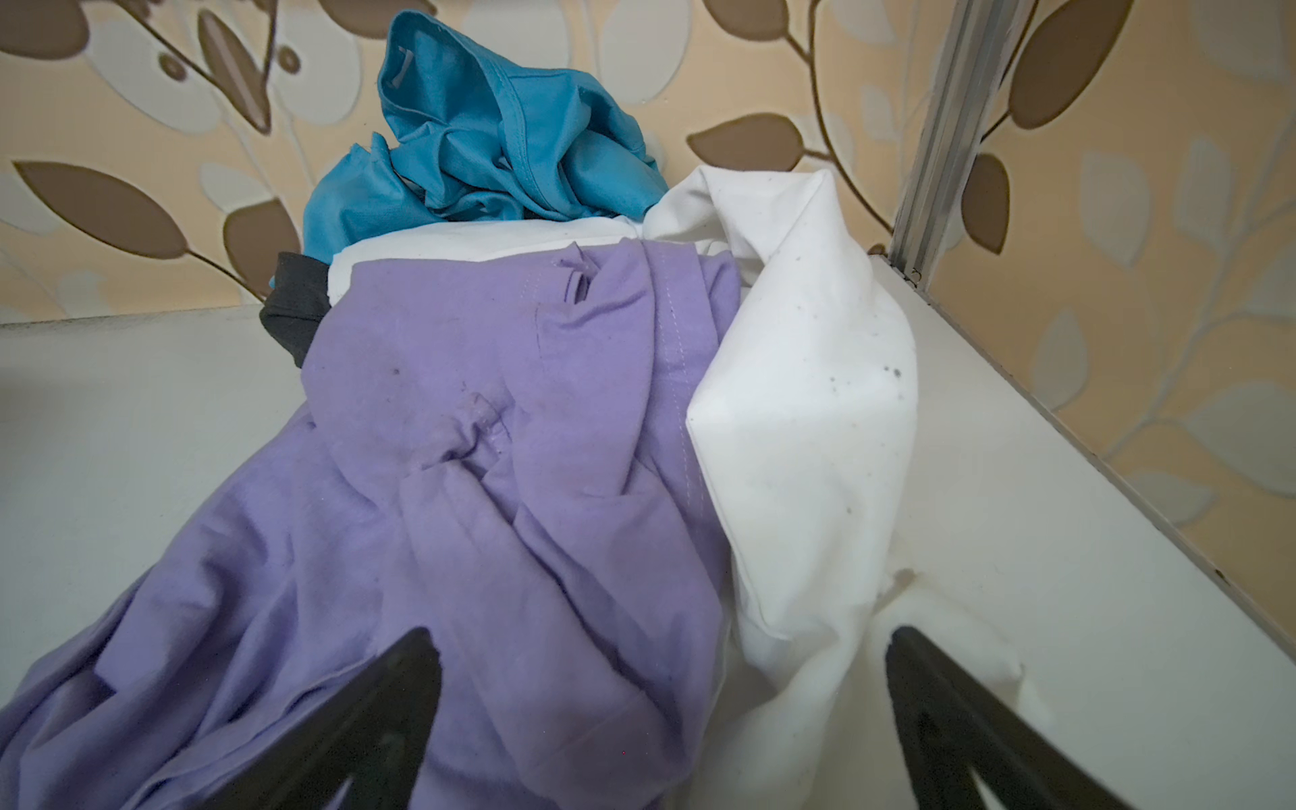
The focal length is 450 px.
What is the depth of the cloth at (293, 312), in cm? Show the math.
Actual size ≈ 5.3 cm
Edge pixels: (283, 347), (311, 258)
Size in the image = √((311 - 283)² + (347 - 258)²) = 93 px
Depth = focal length · actual size / size in the image = 450 · 5.3 / 93 = 25.6 cm
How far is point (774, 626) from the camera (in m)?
0.132
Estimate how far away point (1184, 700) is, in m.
0.170
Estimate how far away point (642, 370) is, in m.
0.173
